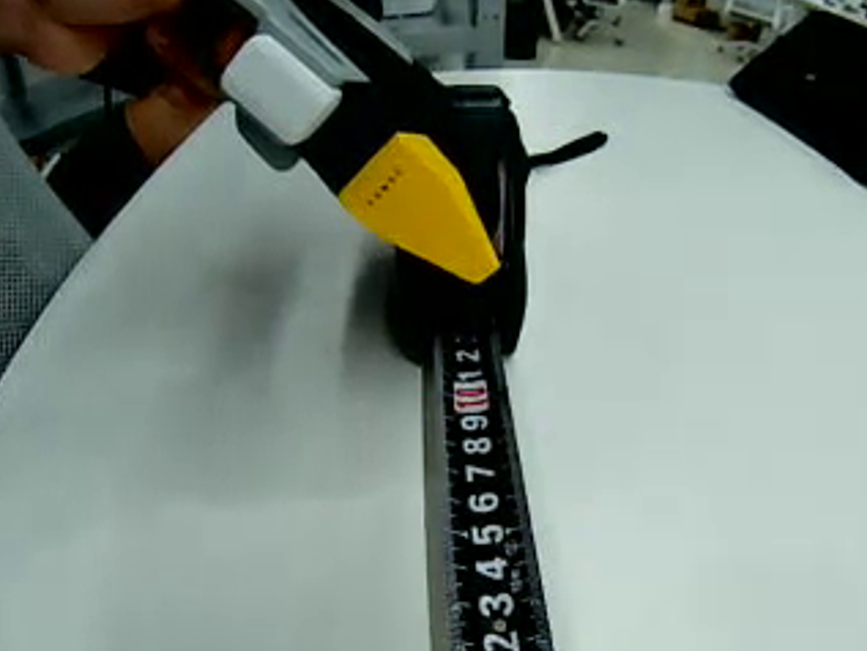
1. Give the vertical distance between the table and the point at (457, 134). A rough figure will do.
80 millimetres
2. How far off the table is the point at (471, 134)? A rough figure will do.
80 millimetres
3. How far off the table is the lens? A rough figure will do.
147 millimetres
